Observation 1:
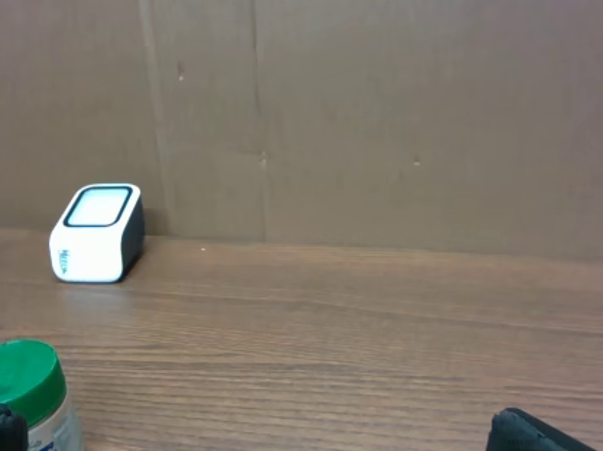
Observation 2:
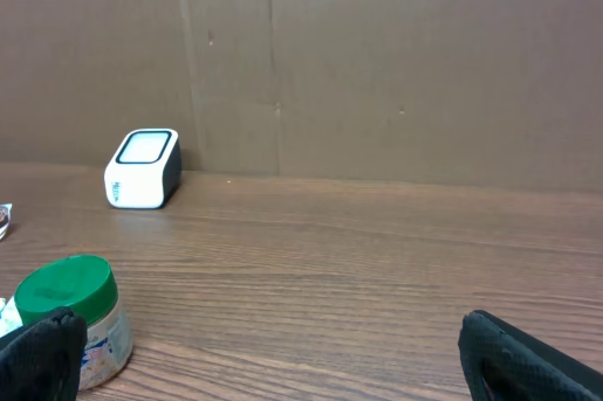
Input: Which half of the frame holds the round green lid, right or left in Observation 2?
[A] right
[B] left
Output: [B] left
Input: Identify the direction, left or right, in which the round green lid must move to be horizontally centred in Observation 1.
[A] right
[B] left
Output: [A] right
